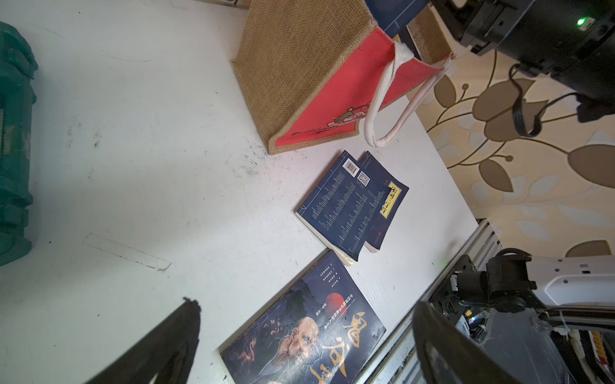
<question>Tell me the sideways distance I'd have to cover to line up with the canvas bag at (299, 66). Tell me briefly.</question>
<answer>That's 0.4 in left.</answer>
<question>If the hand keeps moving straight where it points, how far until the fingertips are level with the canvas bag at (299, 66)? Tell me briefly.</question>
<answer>About 10.4 in, forward only.</answer>
